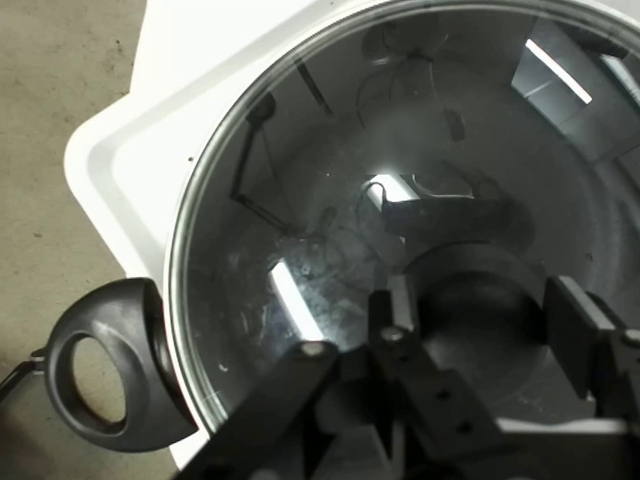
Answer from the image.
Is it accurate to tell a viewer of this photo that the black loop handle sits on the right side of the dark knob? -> no
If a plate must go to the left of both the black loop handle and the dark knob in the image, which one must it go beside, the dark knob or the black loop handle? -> the black loop handle
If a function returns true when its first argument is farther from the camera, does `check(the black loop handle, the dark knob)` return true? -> yes
